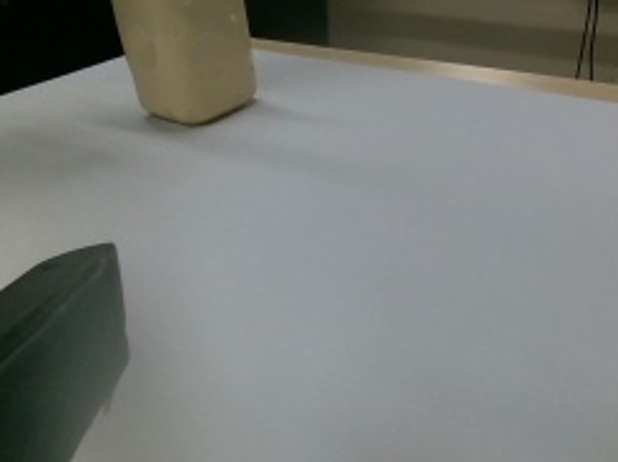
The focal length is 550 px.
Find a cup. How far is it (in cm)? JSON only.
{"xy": [177, 6], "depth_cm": 38.4}
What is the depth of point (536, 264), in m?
0.250
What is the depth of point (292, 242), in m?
0.284
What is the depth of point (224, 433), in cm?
18.9
